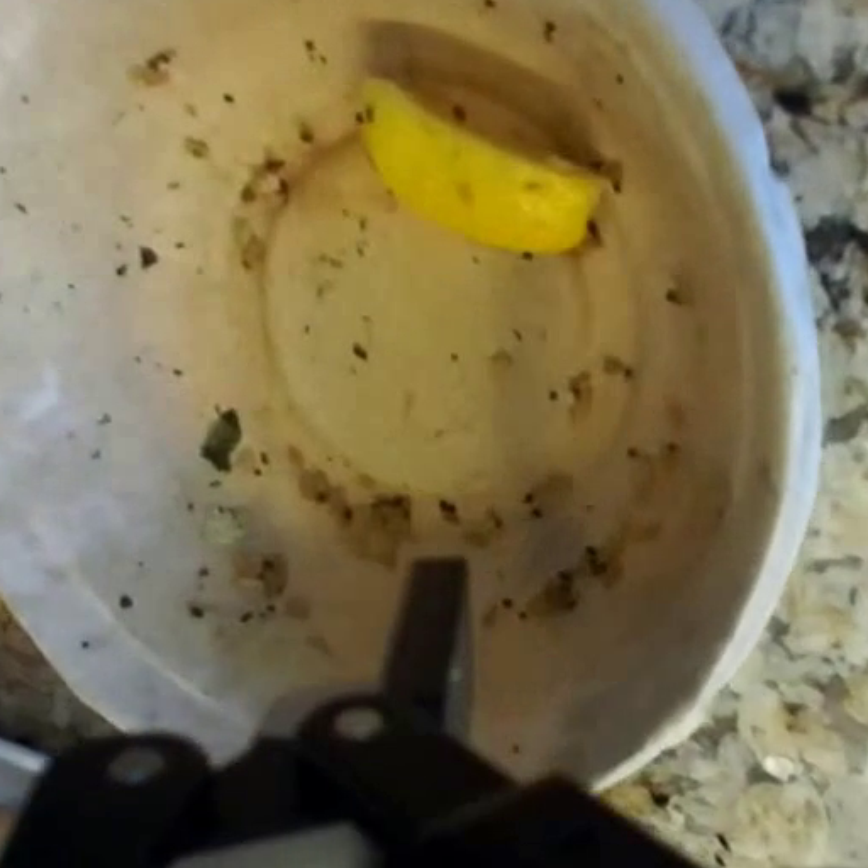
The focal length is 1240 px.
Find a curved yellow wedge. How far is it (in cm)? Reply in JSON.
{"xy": [480, 183], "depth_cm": 25.5}
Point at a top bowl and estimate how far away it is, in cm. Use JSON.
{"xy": [421, 353], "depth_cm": 29.3}
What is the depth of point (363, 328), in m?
0.296
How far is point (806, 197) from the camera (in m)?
0.258
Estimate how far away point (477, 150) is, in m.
0.253
